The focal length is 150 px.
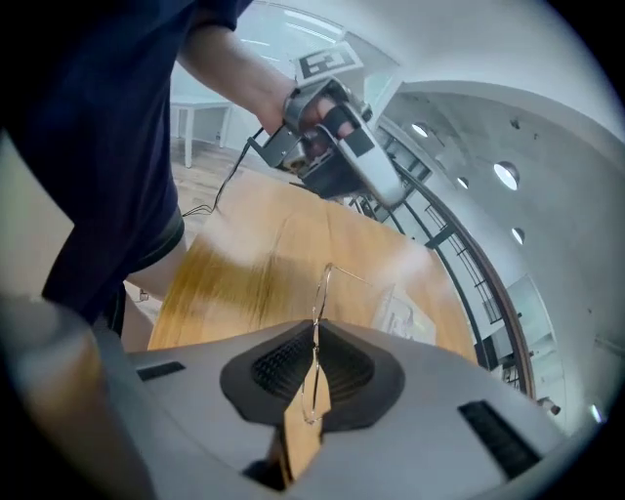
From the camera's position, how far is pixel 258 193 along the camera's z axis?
355 millimetres

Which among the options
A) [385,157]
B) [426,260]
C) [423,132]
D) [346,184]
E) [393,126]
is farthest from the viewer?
[393,126]

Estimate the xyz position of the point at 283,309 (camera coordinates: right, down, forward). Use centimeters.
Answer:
(-4.8, 9.3, 21.4)

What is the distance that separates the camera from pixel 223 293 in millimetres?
187

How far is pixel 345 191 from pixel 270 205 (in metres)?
0.231

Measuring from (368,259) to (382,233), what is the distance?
0.628ft

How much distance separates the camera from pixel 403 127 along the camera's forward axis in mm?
3678

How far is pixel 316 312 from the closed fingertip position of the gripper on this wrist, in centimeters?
13.9

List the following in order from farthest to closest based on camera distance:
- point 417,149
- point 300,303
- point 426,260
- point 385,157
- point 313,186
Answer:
point 417,149 > point 426,260 > point 300,303 > point 313,186 > point 385,157

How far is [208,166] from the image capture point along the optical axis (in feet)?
5.462

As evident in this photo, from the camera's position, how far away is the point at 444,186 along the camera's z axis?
5074mm

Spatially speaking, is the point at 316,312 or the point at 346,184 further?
the point at 316,312

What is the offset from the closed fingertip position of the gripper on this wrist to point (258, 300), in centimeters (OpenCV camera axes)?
(-7.7, 2.5, 9.9)

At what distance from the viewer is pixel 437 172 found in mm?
4791

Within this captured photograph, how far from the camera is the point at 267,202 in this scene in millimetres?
346

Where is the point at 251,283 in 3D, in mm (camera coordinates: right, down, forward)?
(-98, 55, 215)

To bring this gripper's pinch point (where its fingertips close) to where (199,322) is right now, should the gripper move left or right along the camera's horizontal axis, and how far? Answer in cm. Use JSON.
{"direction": "left", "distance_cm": 14.1}

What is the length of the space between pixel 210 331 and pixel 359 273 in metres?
0.305

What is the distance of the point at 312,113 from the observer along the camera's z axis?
0.114m

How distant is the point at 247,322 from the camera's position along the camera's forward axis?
0.179m

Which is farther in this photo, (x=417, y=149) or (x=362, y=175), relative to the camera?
(x=417, y=149)

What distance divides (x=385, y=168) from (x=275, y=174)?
97.62 inches

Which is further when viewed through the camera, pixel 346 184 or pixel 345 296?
pixel 345 296

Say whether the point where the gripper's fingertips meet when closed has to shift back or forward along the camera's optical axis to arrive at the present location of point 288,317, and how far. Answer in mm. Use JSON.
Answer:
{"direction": "forward", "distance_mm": 102}

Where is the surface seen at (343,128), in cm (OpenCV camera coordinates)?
(2.6, -11.0, 11.3)

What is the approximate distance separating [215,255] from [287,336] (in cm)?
20.5

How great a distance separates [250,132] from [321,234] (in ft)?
9.522
